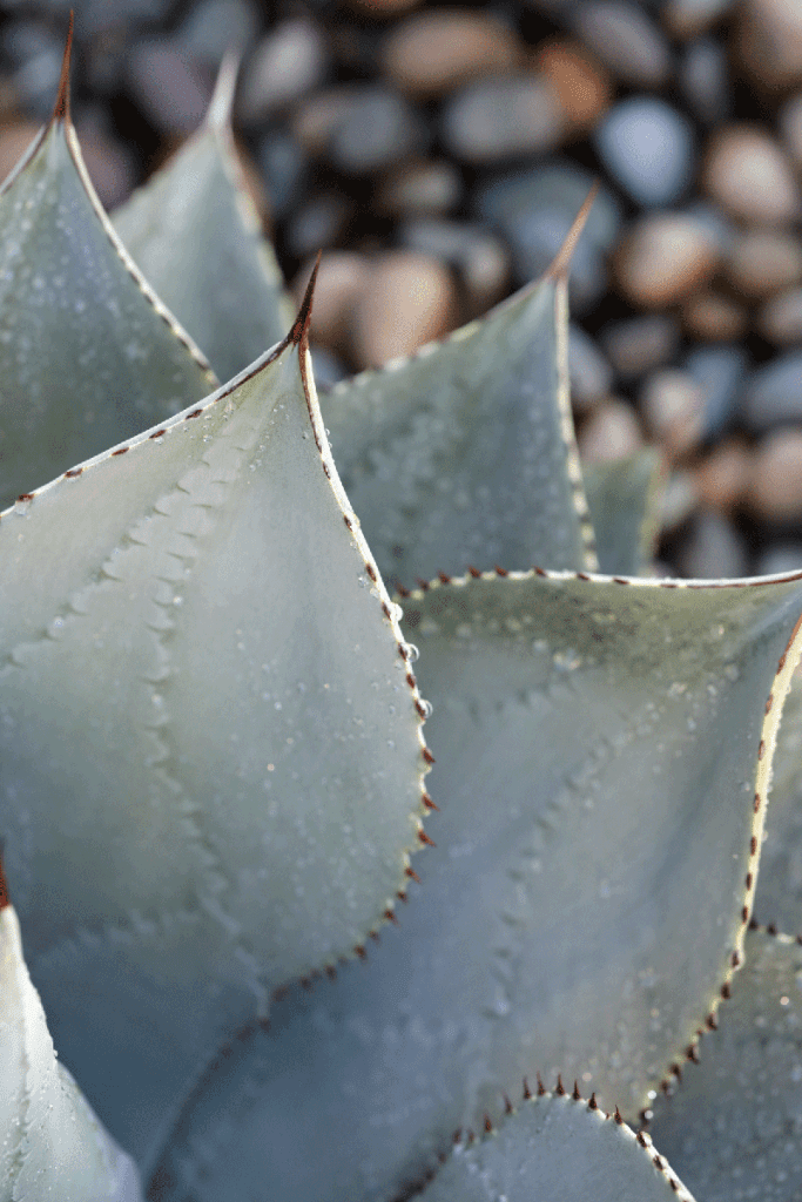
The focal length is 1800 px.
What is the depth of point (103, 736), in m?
0.371
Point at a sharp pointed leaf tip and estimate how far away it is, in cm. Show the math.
Pixel: (63, 80)
Edge pixels: (60, 120), (71, 8)
Apparent span = sqrt((71 - 60)**2 + (120 - 8)**2) = 113 px
Actual span ~ 2.3 cm
Depth = focal length * actual span / apparent span = 1800 * 2.3 / 113 = 36.6 cm
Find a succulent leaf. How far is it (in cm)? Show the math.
Pixel: (471, 444)
Edge pixels: (403, 585), (584, 209)
Apparent span = sqrt((584 - 403)**2 + (585 - 209)**2) = 417 px
Actual span ~ 9.9 cm
Depth = focal length * actual span / apparent span = 1800 * 9.9 / 417 = 42.7 cm
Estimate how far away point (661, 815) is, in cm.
37.2
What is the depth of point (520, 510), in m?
0.430
